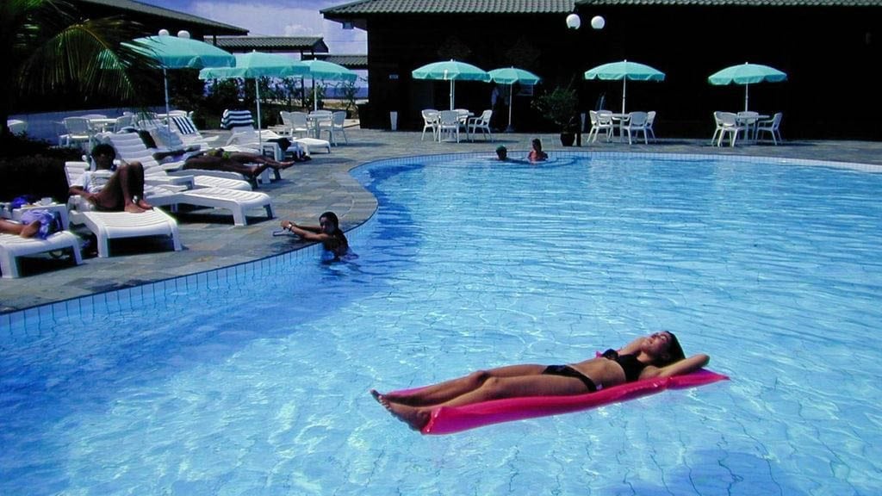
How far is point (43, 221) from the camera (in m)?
6.285
